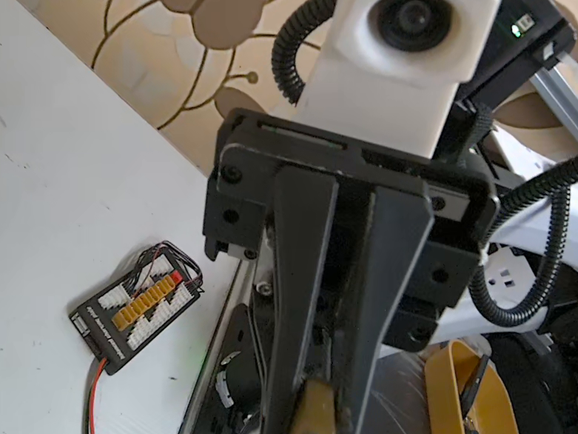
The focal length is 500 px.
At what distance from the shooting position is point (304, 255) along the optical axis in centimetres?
14.5

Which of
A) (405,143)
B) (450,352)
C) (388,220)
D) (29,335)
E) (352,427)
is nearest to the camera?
(352,427)

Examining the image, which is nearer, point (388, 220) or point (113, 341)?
point (388, 220)

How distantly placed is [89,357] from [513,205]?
0.395 metres

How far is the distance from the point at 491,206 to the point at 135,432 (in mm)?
394

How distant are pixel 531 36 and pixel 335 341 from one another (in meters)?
0.148

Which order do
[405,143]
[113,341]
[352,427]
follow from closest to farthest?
1. [352,427]
2. [405,143]
3. [113,341]

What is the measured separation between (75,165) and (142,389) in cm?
24.3

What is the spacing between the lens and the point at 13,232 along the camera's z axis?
0.457m

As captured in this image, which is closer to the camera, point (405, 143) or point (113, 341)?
point (405, 143)

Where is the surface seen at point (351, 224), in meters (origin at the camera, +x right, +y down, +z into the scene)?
(0.020, 0.002, 0.162)

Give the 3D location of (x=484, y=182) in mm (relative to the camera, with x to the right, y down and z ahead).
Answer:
(68, -12, 176)

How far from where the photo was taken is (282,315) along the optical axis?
5.34 inches

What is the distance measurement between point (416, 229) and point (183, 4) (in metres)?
0.597

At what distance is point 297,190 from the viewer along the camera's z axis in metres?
0.155

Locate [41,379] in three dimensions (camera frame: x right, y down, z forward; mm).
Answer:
(-210, 127, 413)

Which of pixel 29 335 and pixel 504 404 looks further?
pixel 504 404

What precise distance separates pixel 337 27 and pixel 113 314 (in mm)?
417

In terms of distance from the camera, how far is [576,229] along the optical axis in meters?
0.370

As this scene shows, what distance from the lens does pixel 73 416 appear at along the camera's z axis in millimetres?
419

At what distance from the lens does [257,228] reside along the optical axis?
185 mm

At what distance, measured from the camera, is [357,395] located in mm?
127

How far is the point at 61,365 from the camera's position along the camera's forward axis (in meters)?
0.432
